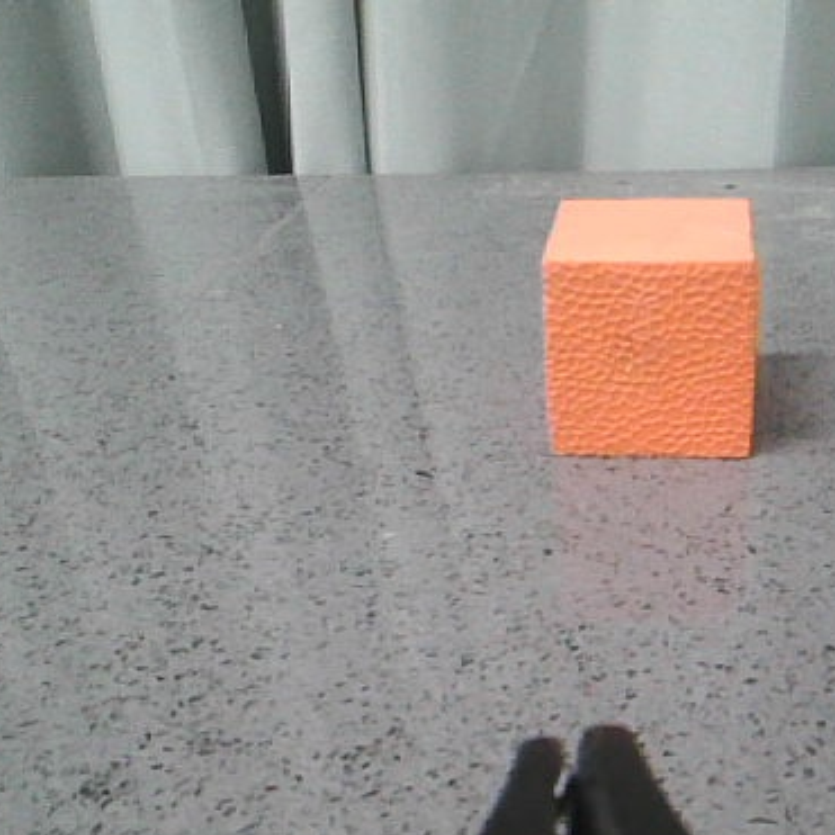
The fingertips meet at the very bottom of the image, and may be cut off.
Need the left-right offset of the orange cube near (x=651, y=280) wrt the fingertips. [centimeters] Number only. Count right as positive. 1.7
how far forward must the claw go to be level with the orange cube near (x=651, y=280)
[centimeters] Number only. 20.3
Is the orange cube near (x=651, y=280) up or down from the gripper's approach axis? up
